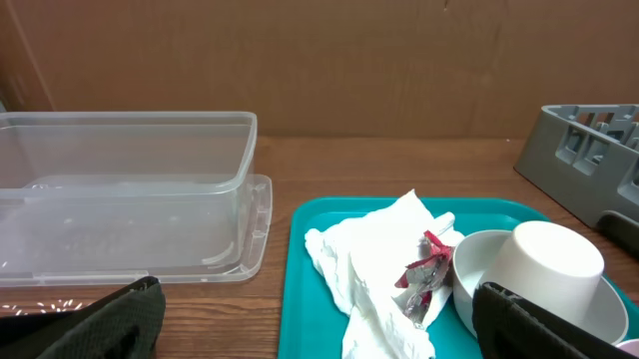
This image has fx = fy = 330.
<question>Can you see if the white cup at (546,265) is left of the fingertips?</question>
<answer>no</answer>
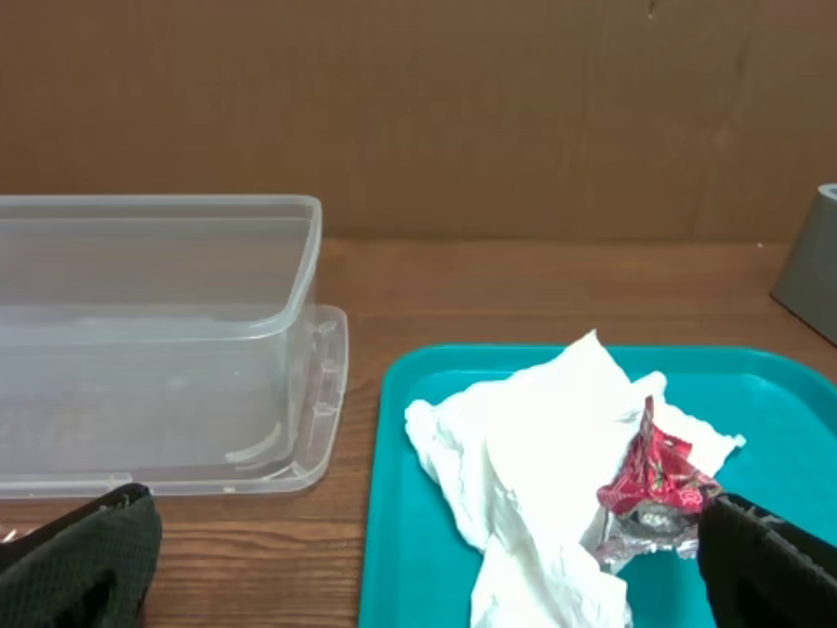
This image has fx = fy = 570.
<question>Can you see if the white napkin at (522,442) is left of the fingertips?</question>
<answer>no</answer>
